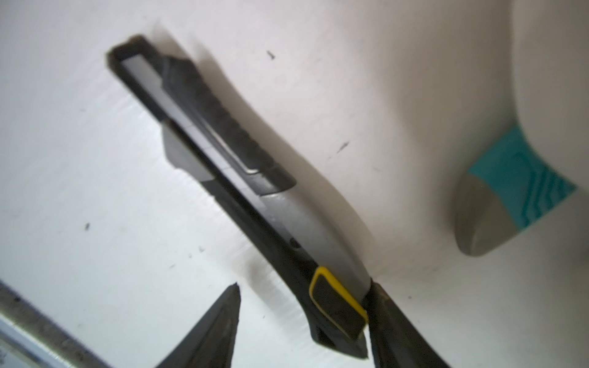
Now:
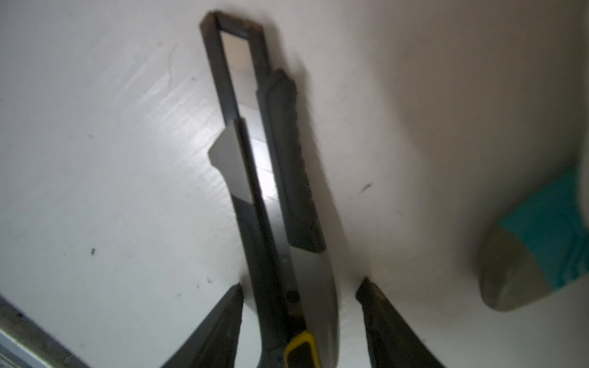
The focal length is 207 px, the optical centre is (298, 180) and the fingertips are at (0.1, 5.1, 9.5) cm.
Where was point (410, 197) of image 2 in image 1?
[385, 154]
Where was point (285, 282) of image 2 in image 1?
[281, 235]
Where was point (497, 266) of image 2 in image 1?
[467, 214]
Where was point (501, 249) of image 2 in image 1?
[470, 197]
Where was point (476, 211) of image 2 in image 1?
[447, 165]
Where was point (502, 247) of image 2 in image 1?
[470, 195]
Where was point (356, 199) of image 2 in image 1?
[334, 159]
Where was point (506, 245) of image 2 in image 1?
[474, 193]
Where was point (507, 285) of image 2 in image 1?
[478, 229]
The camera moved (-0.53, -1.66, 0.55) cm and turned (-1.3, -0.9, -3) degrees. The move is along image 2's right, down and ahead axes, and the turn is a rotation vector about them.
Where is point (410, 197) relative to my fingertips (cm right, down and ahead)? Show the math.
Same point in image 1: (385, 154)
Lens distortion: small
Without the rotation = (385, 154) rotated by (1.3, 0.9, 3) degrees = (390, 154)
Shift in y = 154 - 197 = -43 px
Pixels from centre = 154 - 180 = -26 px
Depth = (focal length * move down - pixels from centre * move ahead) / shift = (207 * (-1.66) - (-26) * 0.55) / (-43) = (-343.62 - (-14.3)) / (-43) = -329.32 / (-43) = 7.7 cm
Right of the camera = (x - centre x) * depth / focal length = (410 - 298) * 7.7 / 207 = 4.2 cm
Down from the camera = (y - centre y) * depth / focal length = (197 - 180) * 7.7 / 207 = 0.6 cm
Offset = (right, down, depth) - fingertips = (4.2, 0.6, 7.7) - (0.1, 5.1, 9.5) = (4.1, -4.5, -1.8) cm
Would the fingertips close on that exact spot? no
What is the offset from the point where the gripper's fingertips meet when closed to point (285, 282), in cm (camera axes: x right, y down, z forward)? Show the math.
Same point in image 1: (281, 235)
Lens distortion: small
Without the rotation = (281, 235) rotated by (1.3, 0.9, 3) degrees = (282, 229)
Shift in y = 229 - 282 = -53 px
Pixels from centre = 229 - 180 = 49 px
Depth = (focal length * move down - pixels from centre * move ahead) / shift = (207 * (-1.66) - 49 * 0.55) / (-53) = (-343.62 - 26.95) / (-53) = -370.57 / (-53) = 7.0 cm
Right of the camera ~ -0.4 cm
Down from the camera ~ 3.2 cm
Offset = (right, down, depth) - fingertips = (-0.4, 3.2, 7.0) - (0.1, 5.1, 9.5) = (-0.5, -1.9, -2.5) cm
Would the fingertips close on that exact spot? no
